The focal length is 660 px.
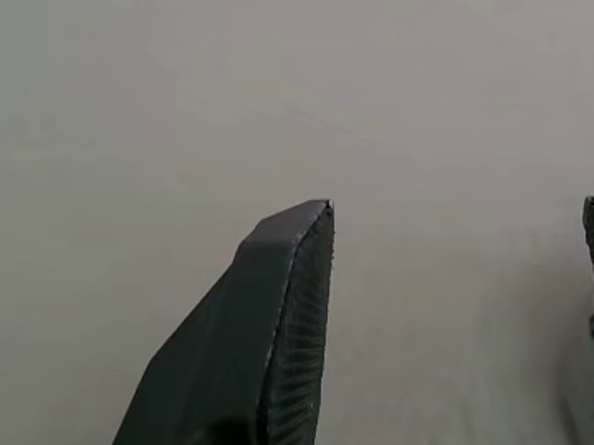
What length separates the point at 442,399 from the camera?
0.160 metres

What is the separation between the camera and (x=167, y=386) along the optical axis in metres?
0.066

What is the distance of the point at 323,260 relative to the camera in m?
0.095

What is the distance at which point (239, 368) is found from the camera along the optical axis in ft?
0.215

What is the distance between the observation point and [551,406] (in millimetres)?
160

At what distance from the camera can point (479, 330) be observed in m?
0.172

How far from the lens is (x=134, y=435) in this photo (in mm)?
64

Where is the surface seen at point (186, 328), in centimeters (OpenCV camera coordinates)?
(-1.1, 1.1, 7.1)

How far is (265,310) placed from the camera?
2.75 inches

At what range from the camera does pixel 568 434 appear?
0.156m
